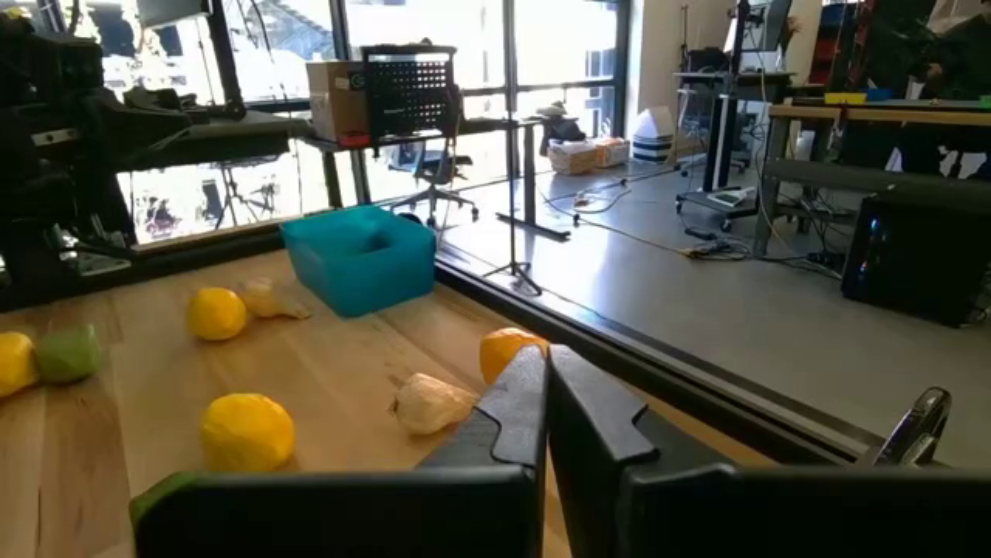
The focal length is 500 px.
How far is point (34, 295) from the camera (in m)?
0.560
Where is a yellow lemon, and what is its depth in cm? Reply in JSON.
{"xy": [245, 428], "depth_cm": 29.9}
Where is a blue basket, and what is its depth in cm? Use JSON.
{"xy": [352, 284], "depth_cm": 49.0}
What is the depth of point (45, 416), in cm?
37.5
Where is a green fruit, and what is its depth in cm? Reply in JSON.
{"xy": [67, 351], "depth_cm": 41.0}
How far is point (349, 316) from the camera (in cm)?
51.1
